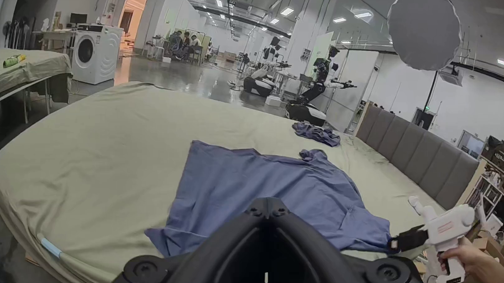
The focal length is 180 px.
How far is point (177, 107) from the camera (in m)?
0.829
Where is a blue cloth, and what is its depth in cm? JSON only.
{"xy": [323, 135], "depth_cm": 108.7}
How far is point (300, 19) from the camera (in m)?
5.781
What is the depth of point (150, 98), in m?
0.816
